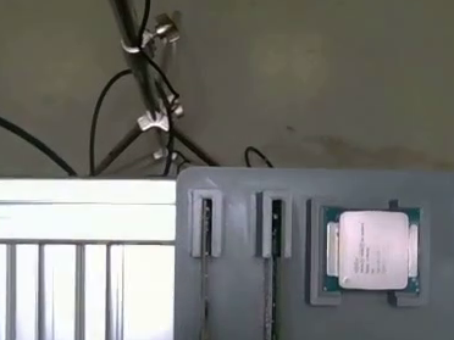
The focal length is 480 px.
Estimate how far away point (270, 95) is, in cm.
114.2
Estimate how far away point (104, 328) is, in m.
0.278
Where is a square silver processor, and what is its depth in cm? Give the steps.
Pixel: (372, 244)
Edge pixels: (327, 250), (416, 250)
Apparent size = 416 - 327 = 89 px
Actual size ≈ 4.8 cm
Distance from the camera = focal length × actual size / apparent size = 480 × 4.8 / 89 = 25.9 cm
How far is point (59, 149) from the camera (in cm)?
114.5
